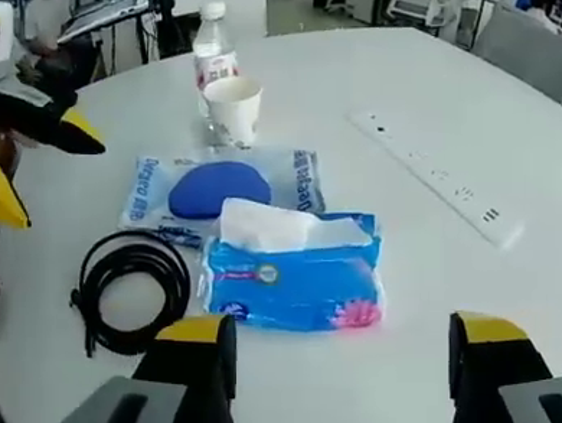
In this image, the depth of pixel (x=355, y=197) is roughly 332 mm.
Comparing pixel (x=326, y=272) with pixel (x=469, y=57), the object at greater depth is pixel (x=469, y=57).
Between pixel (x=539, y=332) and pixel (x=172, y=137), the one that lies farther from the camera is pixel (x=172, y=137).
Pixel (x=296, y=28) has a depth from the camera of 3228 mm.
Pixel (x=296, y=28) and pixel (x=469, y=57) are 3100 mm apart.
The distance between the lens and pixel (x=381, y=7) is 2906 mm.
